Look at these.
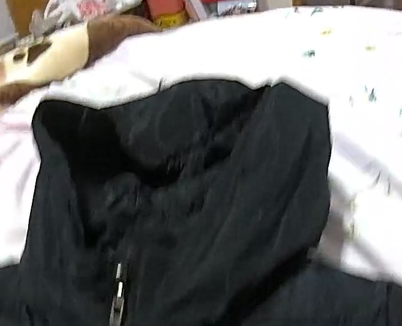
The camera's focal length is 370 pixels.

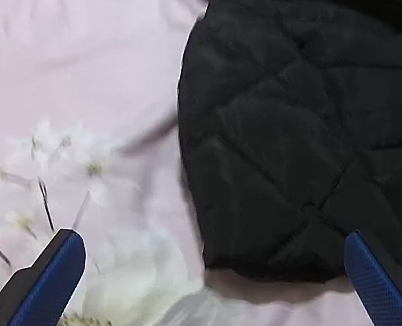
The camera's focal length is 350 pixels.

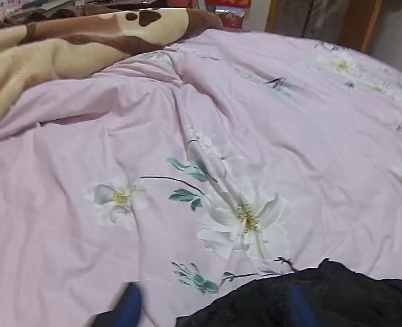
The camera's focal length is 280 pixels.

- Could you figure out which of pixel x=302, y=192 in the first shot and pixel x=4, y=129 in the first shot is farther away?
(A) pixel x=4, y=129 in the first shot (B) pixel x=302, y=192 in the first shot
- A
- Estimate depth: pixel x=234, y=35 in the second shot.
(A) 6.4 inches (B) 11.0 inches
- B
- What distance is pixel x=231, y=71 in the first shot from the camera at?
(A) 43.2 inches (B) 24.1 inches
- B
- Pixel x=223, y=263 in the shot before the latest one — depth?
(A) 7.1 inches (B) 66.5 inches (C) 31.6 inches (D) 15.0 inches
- A
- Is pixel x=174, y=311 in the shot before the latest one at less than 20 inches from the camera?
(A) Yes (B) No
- A
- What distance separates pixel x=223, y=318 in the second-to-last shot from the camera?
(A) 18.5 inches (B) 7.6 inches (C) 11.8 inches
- B
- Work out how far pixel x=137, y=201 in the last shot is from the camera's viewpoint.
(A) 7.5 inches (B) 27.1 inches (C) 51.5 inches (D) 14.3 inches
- D
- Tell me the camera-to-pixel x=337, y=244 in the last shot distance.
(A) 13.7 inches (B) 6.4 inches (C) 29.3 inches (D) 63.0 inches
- A
